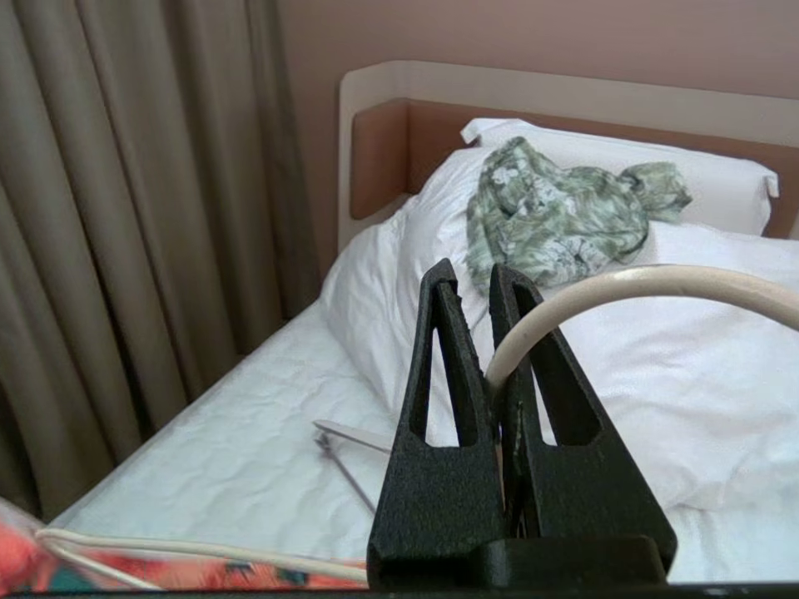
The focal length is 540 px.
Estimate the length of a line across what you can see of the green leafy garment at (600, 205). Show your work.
Physical size ≈ 43.8 cm
Edge pixels: (467, 217), (691, 198)
Size in the image = √((691 − 467)² + (217 − 198)²) = 225 px
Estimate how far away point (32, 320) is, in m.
1.32
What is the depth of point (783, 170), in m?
1.43
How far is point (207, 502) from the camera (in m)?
0.89
